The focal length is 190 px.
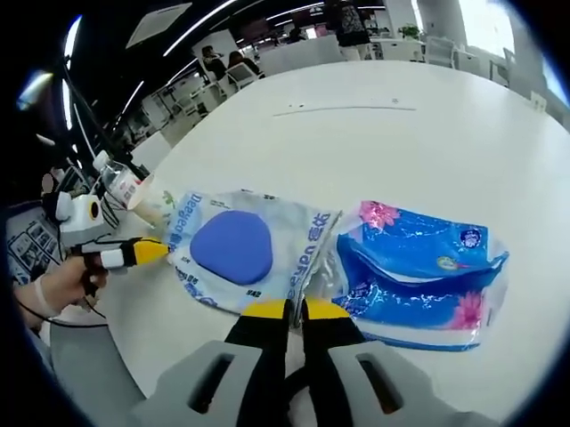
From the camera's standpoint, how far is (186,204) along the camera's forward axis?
0.718 ft

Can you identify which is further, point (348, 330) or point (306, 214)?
point (306, 214)

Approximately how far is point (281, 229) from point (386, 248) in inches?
3.61

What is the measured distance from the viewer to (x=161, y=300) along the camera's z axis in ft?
0.58

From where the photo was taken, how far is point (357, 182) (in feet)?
0.61

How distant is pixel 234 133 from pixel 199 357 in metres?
0.42

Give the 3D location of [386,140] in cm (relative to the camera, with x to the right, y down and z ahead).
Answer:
(12.4, -10.1, 21.3)

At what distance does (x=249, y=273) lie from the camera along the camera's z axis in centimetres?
15.4

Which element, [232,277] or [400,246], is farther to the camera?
[232,277]

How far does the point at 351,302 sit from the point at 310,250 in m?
0.05

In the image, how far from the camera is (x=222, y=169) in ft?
0.98

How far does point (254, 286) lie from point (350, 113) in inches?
11.92

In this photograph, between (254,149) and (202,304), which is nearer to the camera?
(202,304)

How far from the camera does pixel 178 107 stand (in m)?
3.63

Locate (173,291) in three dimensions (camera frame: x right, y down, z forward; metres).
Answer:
(-0.147, 0.092, 0.180)

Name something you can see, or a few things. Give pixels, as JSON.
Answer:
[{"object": "blue tissue pack", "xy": [419, 267]}]

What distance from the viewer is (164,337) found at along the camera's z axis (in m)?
0.14

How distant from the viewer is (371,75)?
40.7cm
